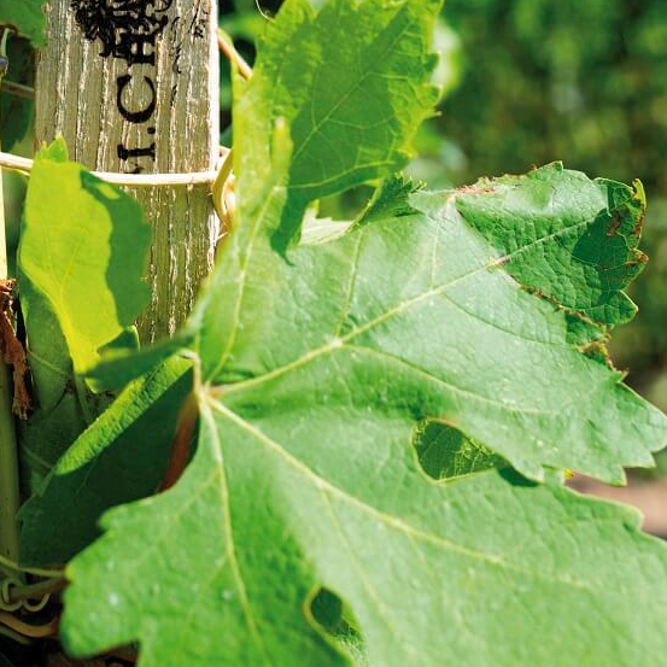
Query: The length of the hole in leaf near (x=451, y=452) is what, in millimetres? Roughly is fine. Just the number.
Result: 28
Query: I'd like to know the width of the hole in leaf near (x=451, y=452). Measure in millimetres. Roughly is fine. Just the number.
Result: 16
